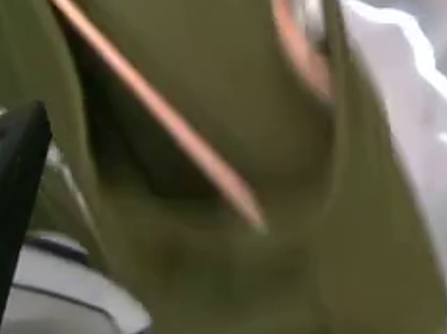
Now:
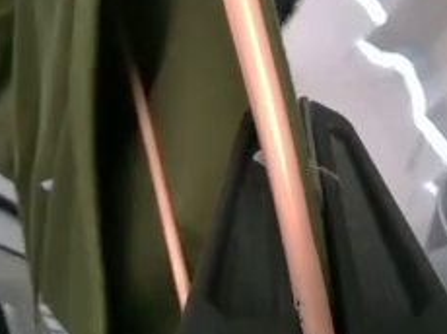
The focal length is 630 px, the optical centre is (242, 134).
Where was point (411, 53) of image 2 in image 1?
[406, 5]
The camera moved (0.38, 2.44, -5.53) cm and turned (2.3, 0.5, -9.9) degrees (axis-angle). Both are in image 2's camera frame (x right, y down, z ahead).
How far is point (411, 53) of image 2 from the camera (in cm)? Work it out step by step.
In image 1: (406, 5)
Lens distortion: small
Corrected for the turn = (406, 5) rotated by (-2.3, -0.5, 9.9) degrees = (417, 61)
Parallax in y = 61 - 53 = 8 px, too small to triangulate
Depth ≈ 164.0 cm
